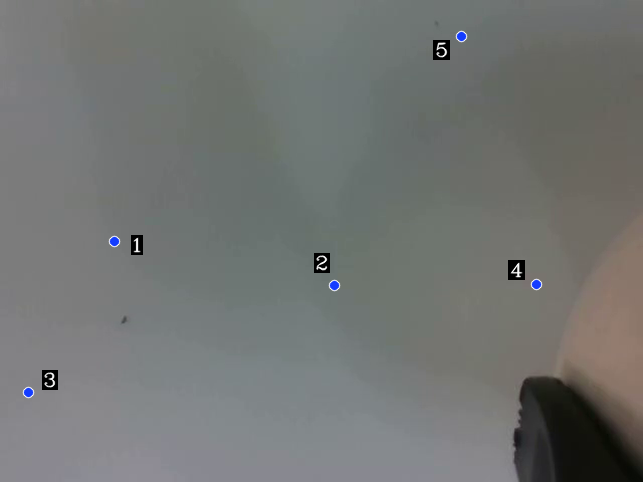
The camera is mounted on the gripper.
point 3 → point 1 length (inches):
2.3
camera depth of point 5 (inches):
7.7
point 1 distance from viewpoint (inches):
8.0
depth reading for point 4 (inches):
8.1
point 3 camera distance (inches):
8.2
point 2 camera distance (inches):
8.1
